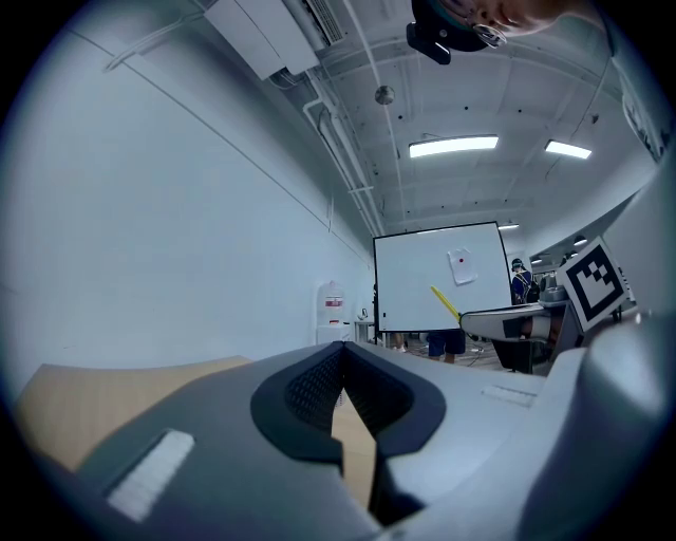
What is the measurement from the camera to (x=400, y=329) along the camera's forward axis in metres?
1.193

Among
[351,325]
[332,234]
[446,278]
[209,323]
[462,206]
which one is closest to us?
[209,323]

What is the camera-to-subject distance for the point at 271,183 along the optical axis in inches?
45.58

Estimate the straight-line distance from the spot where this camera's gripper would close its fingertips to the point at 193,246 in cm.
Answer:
91.2

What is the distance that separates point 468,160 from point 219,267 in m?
4.052

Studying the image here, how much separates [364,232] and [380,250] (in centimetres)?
261.6

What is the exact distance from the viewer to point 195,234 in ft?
2.084

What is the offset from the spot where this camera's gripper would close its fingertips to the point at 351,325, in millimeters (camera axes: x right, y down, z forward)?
(171, 890, 2384)

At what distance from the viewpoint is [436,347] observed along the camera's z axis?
124.9 cm

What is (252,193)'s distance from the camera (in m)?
0.986

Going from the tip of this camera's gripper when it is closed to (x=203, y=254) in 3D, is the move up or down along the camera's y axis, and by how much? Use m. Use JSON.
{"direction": "up", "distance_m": 0.125}

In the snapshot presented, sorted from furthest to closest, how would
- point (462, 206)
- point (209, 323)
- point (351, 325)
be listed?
1. point (462, 206)
2. point (351, 325)
3. point (209, 323)

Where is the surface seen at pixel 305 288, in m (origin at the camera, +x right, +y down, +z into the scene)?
(-0.332, 0.203, 1.509)

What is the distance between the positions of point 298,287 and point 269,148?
1266 millimetres

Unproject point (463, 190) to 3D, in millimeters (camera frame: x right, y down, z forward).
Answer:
(2979, -1878, 3073)

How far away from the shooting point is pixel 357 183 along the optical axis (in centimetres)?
207.0

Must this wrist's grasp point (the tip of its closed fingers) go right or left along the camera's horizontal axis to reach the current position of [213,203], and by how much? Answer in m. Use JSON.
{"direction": "left", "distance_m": 0.719}

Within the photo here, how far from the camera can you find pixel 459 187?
2.996 m

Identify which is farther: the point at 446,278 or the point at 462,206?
the point at 462,206

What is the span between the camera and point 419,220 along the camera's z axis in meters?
4.200

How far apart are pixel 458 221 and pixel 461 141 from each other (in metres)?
3.640

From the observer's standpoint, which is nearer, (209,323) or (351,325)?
(209,323)

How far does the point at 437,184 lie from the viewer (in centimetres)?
299.6

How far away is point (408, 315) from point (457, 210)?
13.908ft

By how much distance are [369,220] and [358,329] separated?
2013mm

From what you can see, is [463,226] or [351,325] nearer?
[463,226]

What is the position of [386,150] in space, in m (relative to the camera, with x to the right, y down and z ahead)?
(0.783, -2.011, 2.307)
